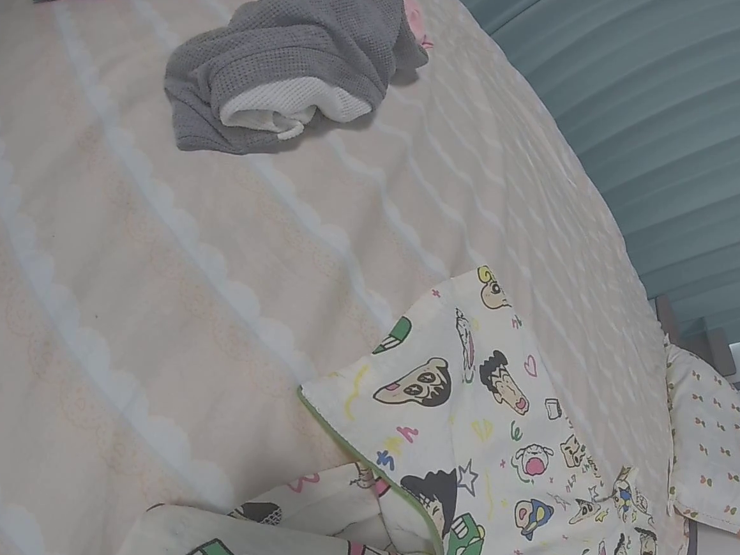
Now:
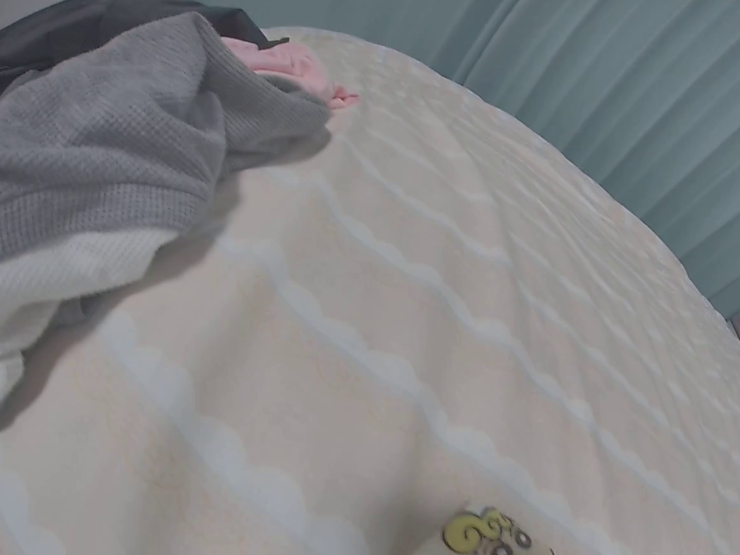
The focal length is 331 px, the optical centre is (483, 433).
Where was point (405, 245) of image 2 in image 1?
[456, 160]
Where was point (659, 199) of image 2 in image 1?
[624, 182]
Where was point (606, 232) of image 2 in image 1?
[568, 192]
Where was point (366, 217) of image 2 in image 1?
[438, 137]
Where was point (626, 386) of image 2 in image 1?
[553, 278]
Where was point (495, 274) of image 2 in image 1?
[496, 191]
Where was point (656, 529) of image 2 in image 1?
[554, 345]
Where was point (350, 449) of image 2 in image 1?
[436, 233]
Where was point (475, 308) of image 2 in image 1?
[485, 204]
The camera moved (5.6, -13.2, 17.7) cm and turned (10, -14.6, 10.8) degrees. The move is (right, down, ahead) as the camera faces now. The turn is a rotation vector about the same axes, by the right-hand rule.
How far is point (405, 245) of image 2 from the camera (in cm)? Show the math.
Same point in image 1: (456, 160)
Lens distortion: too large to triangulate
Estimated depth: about 20.1 cm
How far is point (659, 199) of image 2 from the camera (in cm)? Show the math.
Same point in image 1: (624, 182)
Lens distortion: too large to triangulate
Estimated depth: about 88.5 cm
